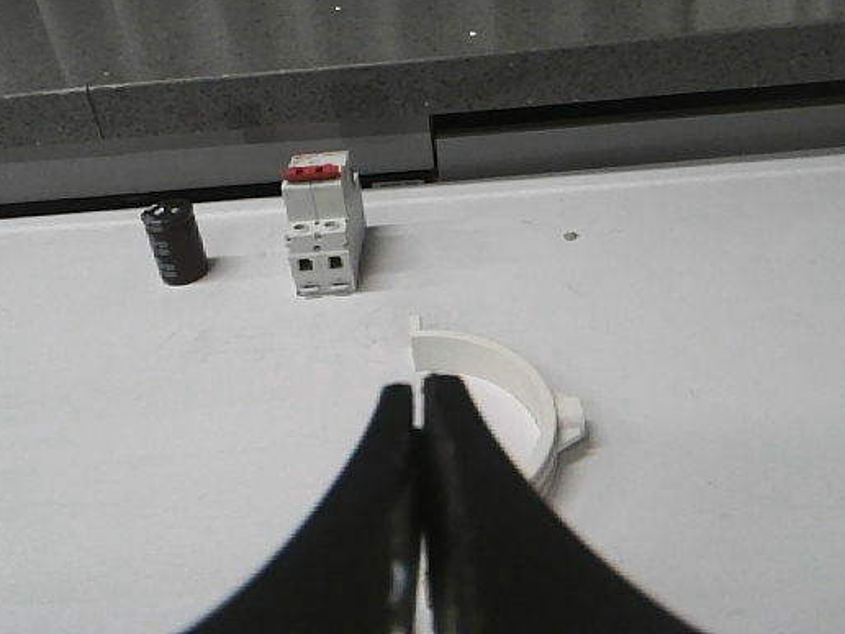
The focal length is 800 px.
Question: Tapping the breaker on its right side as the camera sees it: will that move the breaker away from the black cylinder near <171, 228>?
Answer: No

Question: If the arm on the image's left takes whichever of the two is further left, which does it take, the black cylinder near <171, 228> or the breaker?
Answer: The black cylinder

